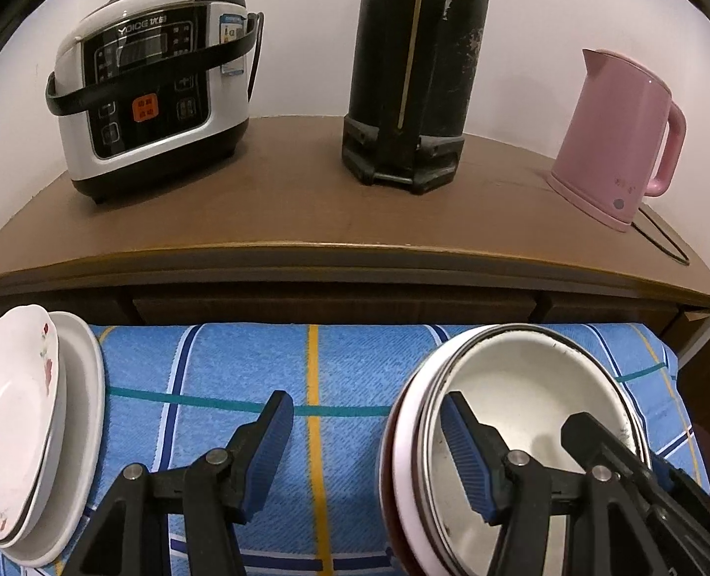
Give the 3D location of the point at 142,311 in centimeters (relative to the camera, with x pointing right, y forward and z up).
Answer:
(-16.4, 19.3, -1.4)

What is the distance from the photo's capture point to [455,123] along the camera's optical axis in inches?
8.65

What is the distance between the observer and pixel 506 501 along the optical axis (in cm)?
5.4

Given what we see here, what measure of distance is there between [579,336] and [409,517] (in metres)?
0.223

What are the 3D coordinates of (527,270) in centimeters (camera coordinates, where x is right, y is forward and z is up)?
(12.3, 19.2, 1.5)

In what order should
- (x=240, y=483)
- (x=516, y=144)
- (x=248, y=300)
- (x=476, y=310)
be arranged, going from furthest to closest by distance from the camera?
(x=516, y=144) > (x=476, y=310) > (x=248, y=300) > (x=240, y=483)

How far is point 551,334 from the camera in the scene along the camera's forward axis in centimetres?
11.3

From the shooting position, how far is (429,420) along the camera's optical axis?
80 millimetres

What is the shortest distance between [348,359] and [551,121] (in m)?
0.626

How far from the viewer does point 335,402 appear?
0.148 meters

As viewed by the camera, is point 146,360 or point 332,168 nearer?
point 146,360

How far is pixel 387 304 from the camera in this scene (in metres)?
0.206

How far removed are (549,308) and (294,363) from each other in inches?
8.41

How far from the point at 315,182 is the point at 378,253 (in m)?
0.101

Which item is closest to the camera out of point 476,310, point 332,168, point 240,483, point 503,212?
point 240,483

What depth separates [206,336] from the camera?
0.557ft

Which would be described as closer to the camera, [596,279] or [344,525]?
[344,525]

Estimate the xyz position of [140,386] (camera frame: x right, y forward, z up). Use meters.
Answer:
(-0.126, 0.139, -0.054)

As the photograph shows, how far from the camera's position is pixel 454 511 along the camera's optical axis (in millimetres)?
101

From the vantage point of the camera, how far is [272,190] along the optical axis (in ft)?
0.731

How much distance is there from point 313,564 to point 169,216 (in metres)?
0.234

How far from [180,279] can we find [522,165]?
463 millimetres

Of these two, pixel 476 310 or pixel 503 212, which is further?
pixel 503 212
